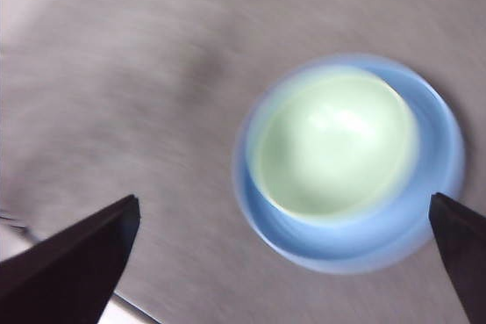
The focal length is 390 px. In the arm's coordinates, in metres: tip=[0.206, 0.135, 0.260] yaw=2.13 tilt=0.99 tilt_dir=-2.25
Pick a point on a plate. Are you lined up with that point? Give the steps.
Plate: pixel (391, 216)
Spot straight below the gripper: (416, 294)
Gap right in the image ≈ -0.009 m
Gap up in the image ≈ 0.060 m
Image right, in the arm's axes = (cos(yaw), sin(yaw)) = (cos(2.13), sin(2.13)) = (-0.531, 0.848)
Image up, in the arm's axes = (-sin(yaw), cos(yaw)) = (-0.848, -0.531)
Move = gap right × image right + gap up × image up = -0.009 × (-0.531, 0.848) + 0.060 × (-0.848, -0.531) = (-0.046, -0.039) m
Goal = tip + move = (0.206, 0.135) + (-0.046, -0.039) = (0.160, 0.096) m
Length of the move = √((-0.046)² + (-0.039)²) = 0.060 m
Lined up (within 0.02 m)? 0.060 ≥ 0.02, so no
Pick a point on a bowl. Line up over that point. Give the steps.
Bowl: pixel (334, 144)
Spot straight below the gripper: (416, 294)
Gap right in the image ≈ -0.053 m
Gap up in the image ≈ 0.132 m
Image right, in the arm's axes = (cos(yaw), sin(yaw)) = (cos(2.13), sin(2.13)) = (-0.531, 0.848)
Image up, in the arm's axes = (-sin(yaw), cos(yaw)) = (-0.848, -0.531)
Move = gap right × image right + gap up × image up = -0.053 × (-0.531, 0.848) + 0.132 × (-0.848, -0.531) = (-0.084, -0.115) m
Goal = tip + move = (0.206, 0.135) + (-0.084, -0.115) = (0.122, 0.020) m
Length of the move = √((-0.084)² + (-0.115)²) = 0.142 m
Lined up before moving (within 0.02 m)? 0.142 ≥ 0.02, so no
